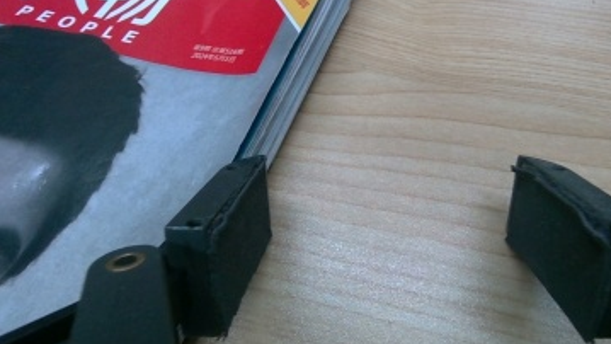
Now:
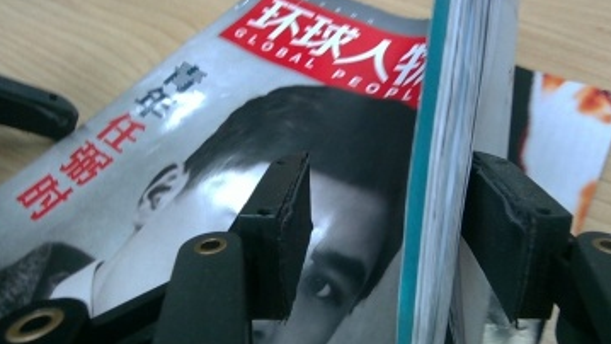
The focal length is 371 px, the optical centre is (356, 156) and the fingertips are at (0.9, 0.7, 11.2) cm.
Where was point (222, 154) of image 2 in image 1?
out of view
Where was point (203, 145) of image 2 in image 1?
out of view
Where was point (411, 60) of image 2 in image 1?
out of view
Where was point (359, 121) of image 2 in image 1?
[44, 61]
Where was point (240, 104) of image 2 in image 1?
out of view
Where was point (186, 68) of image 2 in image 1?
out of view
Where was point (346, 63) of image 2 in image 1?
out of view
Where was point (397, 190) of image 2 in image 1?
[81, 146]
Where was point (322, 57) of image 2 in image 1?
out of view
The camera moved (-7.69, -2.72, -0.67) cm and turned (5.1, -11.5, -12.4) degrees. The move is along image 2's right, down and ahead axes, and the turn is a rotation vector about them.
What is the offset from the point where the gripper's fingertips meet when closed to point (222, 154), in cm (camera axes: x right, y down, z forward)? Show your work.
In image 1: out of view, so can't triangulate
Depth by eye ≈ 15.6 cm
Right of the camera = (x − centre x) × depth ÷ focal length = (222 − 356) × 15.6 ÷ 371 = -5.6 cm
Down from the camera = (y − centre y) × depth ÷ focal length = (154 − 156) × 15.6 ÷ 371 = -0.1 cm
Offset = (right, down, depth) − fingertips = (-5.6, -0.1, 15.6) − (0.9, 0.7, 11.2) = (-6.5, -0.8, 4.4) cm
Between the fingers? no
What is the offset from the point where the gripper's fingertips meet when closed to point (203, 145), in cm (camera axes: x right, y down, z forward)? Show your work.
In image 1: out of view, so can't triangulate
Depth by eye ≈ 16.0 cm
Right of the camera = (x − centre x) × depth ÷ focal length = (203 − 356) × 16.0 ÷ 371 = -6.6 cm
Down from the camera = (y − centre y) × depth ÷ focal length = (145 − 156) × 16.0 ÷ 371 = -0.5 cm
Offset = (right, down, depth) − fingertips = (-6.6, -0.5, 16.0) − (0.9, 0.7, 11.2) = (-7.5, -1.2, 4.8) cm
Between the fingers? no
